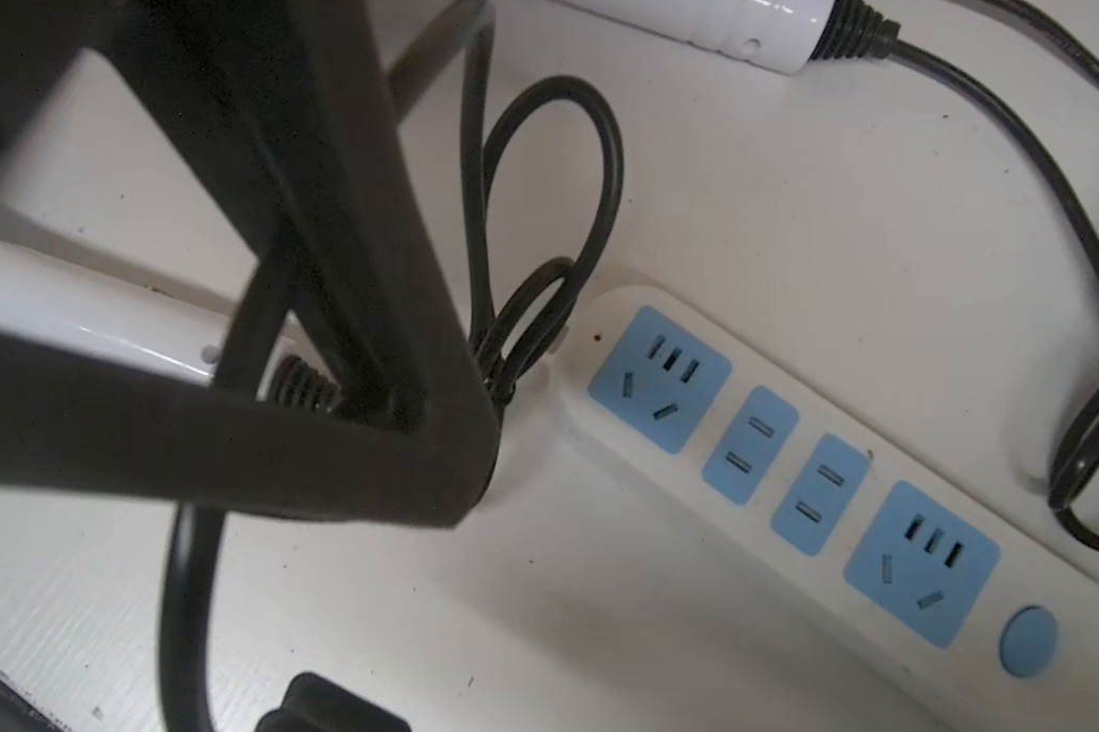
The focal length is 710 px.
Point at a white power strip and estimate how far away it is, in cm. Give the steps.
Location: (864, 522)
Opposite edges: (810, 601), (911, 457)
Size in pixels = √((911 − 810)² + (601 − 457)²) = 176 px
Real size ≈ 5.2 cm
Depth = focal length × real size / size in pixels = 710 × 5.2 / 176 = 21.0 cm
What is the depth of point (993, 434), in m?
0.24
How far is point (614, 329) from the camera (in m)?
0.23
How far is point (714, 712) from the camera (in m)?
0.23
